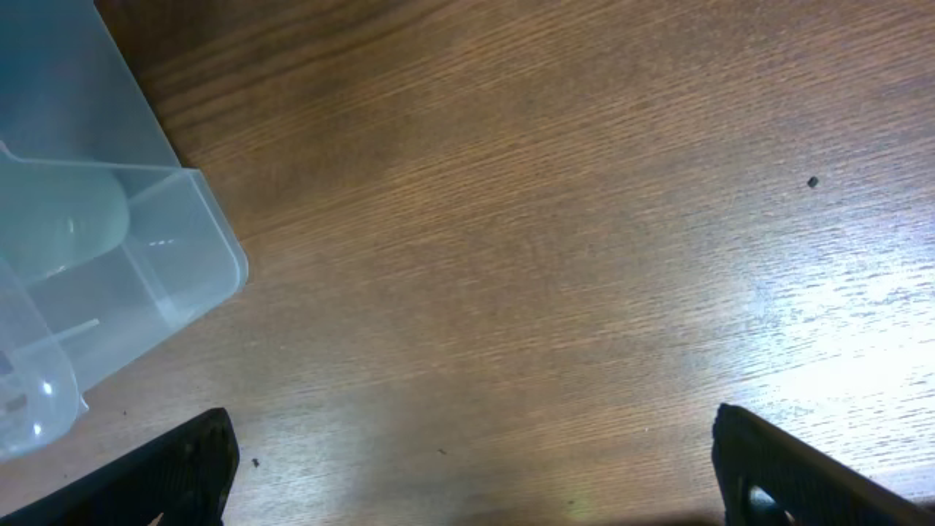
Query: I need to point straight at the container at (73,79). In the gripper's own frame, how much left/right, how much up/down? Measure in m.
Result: The in-plane displacement from the gripper axis to the container at (73,79) amounts to 0.226 m left and 0.054 m up.
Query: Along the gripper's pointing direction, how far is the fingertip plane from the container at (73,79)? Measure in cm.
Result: Counting only the direction the gripper points, the container at (73,79) is ahead of the jaw tips by 21.6 cm.
